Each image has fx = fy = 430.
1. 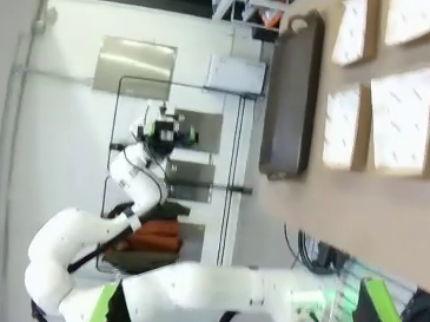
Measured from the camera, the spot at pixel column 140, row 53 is 4.3m away.
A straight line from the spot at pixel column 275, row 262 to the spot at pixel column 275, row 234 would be 0.2m long.
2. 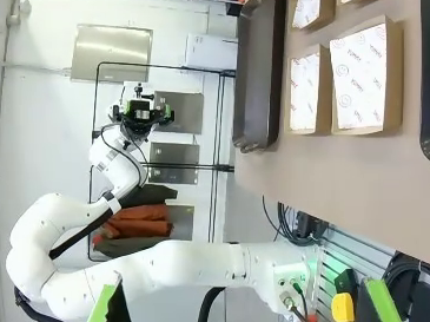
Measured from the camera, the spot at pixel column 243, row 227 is 3.9m away.
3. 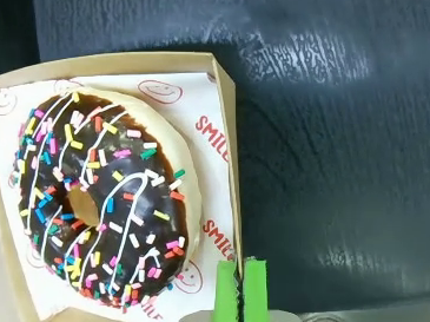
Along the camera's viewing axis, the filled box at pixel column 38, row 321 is 0.2m out.
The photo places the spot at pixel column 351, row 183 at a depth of 0.2m.
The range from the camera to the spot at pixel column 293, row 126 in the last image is 0.2m.
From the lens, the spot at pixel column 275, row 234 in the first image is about 3.3m away.
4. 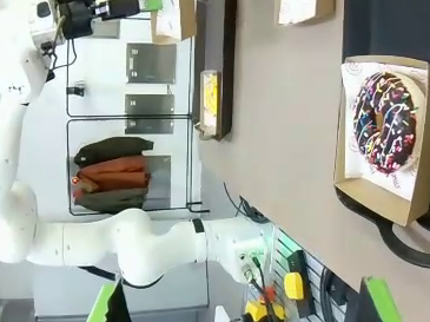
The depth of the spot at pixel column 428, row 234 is 0.4m.
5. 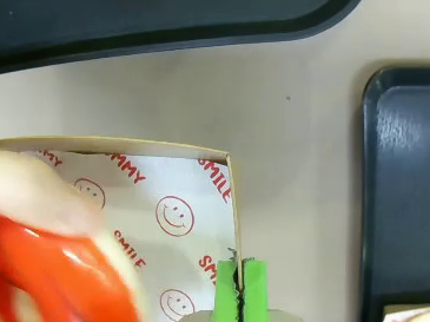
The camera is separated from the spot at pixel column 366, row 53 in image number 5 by 0.4m.
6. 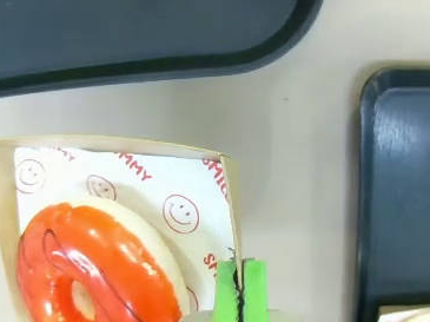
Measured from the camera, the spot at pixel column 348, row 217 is 0.4m away.
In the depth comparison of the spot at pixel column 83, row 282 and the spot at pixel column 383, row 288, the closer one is the spot at pixel column 83, row 282.
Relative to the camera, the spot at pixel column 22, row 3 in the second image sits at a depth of 4.0m.
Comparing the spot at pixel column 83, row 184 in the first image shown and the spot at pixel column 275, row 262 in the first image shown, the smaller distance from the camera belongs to the spot at pixel column 275, row 262 in the first image shown.
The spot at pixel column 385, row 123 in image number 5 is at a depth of 0.4m.
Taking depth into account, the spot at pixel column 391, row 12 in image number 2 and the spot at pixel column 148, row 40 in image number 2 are 4.0m apart.
